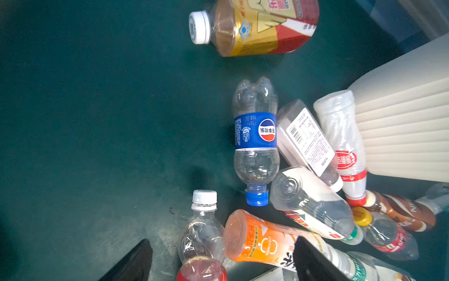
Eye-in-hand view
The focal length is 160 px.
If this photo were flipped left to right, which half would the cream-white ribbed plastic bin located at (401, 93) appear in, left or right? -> left
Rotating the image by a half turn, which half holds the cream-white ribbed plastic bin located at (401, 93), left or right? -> left
